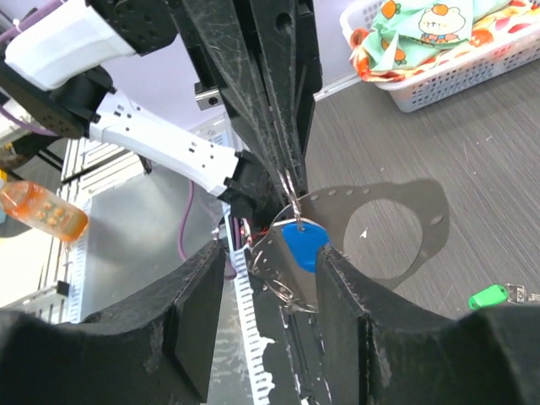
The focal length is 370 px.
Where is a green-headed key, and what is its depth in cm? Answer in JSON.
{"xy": [489, 297], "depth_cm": 45.9}
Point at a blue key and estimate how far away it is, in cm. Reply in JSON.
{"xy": [308, 240], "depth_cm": 17.9}
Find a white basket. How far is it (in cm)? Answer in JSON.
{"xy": [539, 40], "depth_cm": 55.1}
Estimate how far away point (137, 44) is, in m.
0.307
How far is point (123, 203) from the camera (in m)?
0.826
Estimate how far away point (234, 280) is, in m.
0.617
